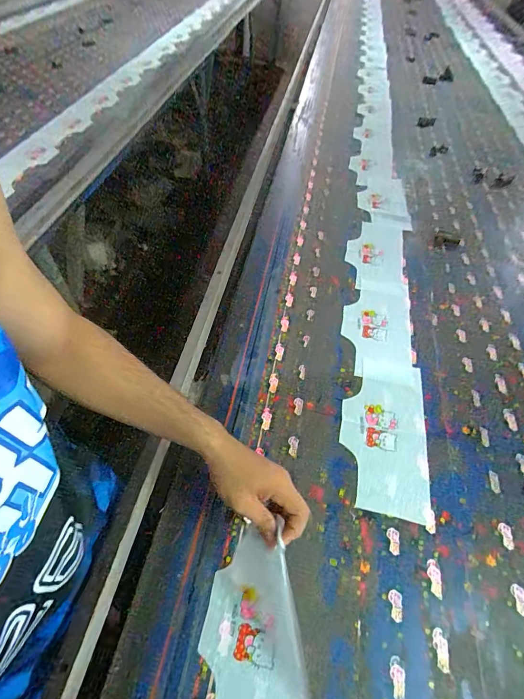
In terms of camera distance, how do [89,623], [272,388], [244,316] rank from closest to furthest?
[89,623] → [272,388] → [244,316]

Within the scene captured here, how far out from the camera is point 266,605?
0.415m

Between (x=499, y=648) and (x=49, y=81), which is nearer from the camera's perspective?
(x=499, y=648)

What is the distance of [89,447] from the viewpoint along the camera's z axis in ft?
1.458

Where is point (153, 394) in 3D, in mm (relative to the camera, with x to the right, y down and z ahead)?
(-128, 54, 404)

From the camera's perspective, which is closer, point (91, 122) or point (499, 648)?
point (499, 648)

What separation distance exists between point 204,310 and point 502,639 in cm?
79.3

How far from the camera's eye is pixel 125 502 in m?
0.454

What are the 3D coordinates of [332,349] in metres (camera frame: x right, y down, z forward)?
(0.139, 0.004, 0.714)

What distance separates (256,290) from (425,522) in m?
0.559

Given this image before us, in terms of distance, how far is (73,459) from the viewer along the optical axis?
43.5 cm

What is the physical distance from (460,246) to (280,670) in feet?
3.256

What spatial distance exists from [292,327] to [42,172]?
113.1 cm

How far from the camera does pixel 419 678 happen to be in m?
0.385

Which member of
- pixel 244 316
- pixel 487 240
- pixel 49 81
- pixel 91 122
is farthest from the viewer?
pixel 49 81

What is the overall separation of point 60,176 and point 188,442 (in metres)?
1.264

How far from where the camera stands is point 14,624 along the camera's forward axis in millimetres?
280

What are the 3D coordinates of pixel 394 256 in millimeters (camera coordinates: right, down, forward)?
(334, -229, 940)

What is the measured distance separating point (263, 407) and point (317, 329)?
227mm

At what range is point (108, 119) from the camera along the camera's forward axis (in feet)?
4.910

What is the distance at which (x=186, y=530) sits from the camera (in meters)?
0.463

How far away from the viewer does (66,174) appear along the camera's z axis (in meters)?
1.245

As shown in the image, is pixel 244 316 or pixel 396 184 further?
pixel 396 184
